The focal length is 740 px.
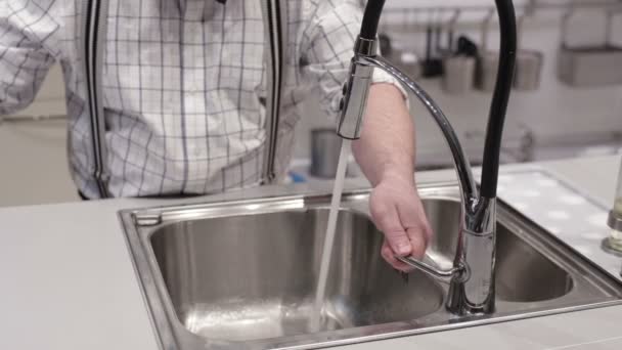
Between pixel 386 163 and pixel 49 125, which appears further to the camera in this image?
pixel 49 125

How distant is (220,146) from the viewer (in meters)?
1.13

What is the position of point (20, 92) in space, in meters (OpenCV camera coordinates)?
(-0.44, -0.13, 1.13)

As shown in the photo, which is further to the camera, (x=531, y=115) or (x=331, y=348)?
(x=531, y=115)

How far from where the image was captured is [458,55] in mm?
2311

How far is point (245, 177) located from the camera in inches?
47.6

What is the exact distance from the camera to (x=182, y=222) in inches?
40.2

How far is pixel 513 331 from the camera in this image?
0.75 m

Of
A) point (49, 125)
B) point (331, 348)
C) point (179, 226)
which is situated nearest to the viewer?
point (331, 348)

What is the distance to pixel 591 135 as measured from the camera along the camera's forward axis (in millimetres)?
2709

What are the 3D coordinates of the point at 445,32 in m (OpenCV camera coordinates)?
(0.44, -0.46, 2.41)

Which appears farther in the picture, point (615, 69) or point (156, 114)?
point (615, 69)

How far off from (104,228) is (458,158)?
49 centimetres

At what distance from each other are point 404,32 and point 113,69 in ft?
4.70

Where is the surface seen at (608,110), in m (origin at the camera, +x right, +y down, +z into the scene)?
(1.08, -0.24, 2.70)

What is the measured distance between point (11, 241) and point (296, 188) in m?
0.41

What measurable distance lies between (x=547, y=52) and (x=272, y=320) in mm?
1842

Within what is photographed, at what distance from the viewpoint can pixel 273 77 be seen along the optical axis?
1150 mm

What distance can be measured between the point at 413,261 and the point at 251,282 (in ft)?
1.01

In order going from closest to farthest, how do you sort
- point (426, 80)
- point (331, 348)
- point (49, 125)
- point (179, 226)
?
1. point (331, 348)
2. point (179, 226)
3. point (49, 125)
4. point (426, 80)

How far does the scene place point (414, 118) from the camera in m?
2.48

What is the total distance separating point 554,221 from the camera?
1.02 metres

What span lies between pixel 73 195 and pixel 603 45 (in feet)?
5.98
